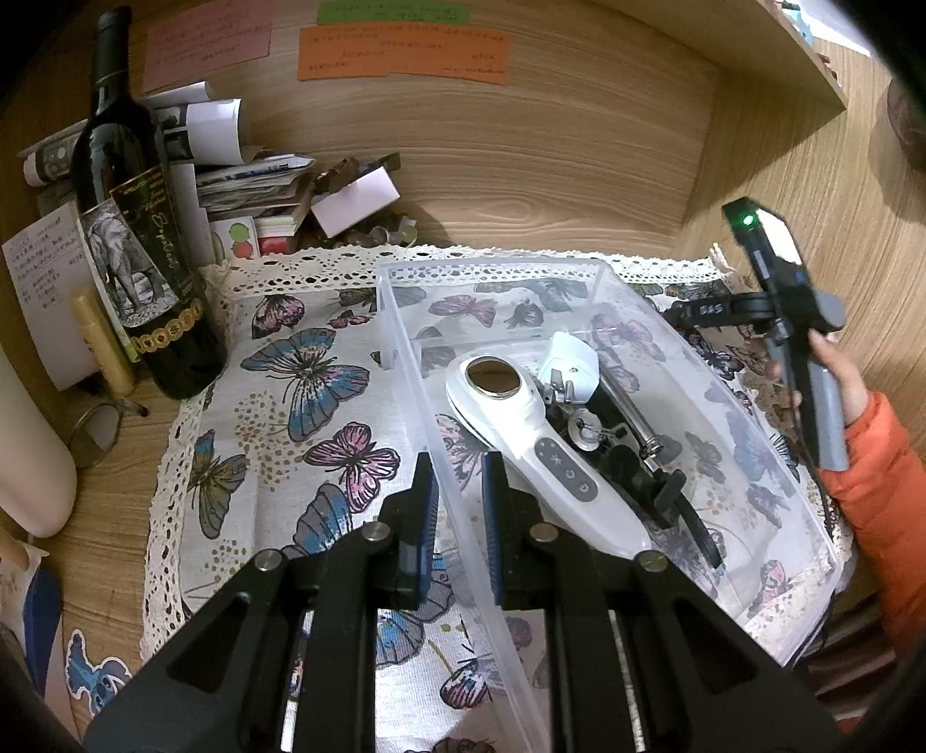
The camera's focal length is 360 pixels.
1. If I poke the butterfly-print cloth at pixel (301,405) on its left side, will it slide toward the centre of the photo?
Yes
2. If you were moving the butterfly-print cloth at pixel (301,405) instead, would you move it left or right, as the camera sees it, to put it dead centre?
Right
